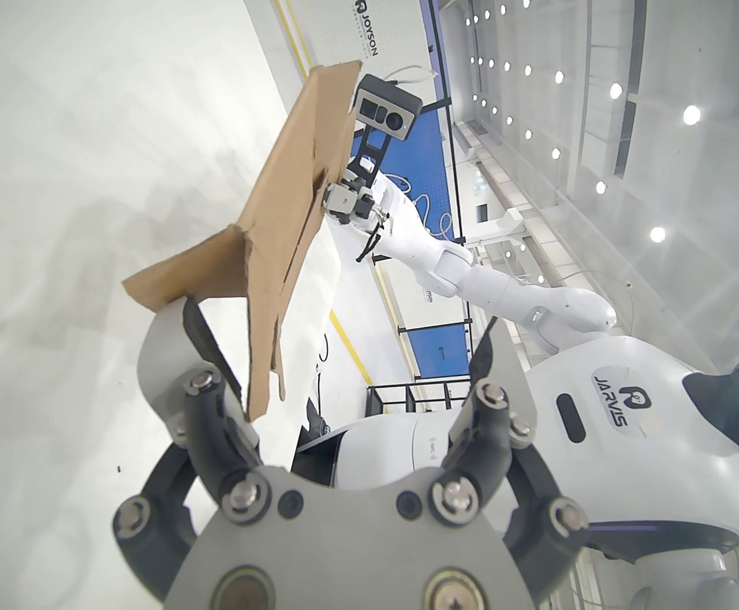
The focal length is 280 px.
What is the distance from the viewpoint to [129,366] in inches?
8.42

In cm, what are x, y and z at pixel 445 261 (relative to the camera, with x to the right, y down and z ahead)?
(17.3, -9.1, 51.8)

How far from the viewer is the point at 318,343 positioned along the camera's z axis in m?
0.58

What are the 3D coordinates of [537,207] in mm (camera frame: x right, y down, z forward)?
(3512, -1956, 5127)

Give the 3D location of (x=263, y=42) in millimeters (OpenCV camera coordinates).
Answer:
(-614, -1821, 1770)

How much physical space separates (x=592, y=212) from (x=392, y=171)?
347.3 cm

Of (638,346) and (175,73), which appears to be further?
(638,346)

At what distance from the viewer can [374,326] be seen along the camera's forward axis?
125.01 inches

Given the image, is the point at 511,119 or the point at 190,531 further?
the point at 511,119

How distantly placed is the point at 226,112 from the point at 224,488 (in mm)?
472

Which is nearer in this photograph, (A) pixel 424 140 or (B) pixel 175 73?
(B) pixel 175 73

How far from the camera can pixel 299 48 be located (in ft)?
7.51

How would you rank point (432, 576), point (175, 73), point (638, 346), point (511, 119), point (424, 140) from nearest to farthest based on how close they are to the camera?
1. point (432, 576)
2. point (175, 73)
3. point (638, 346)
4. point (424, 140)
5. point (511, 119)

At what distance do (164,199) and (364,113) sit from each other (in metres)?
0.22

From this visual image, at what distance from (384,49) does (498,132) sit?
4.89 metres

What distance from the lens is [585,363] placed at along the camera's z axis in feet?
1.28

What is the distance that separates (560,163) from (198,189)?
19.550ft

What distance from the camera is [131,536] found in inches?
2.28

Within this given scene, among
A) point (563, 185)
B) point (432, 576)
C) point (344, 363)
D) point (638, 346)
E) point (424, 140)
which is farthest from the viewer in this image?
point (563, 185)

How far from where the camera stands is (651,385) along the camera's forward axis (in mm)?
327

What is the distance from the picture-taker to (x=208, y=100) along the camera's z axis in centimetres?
34.1

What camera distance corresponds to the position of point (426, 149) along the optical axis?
2.69 metres

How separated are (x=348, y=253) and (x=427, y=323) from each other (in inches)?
77.84
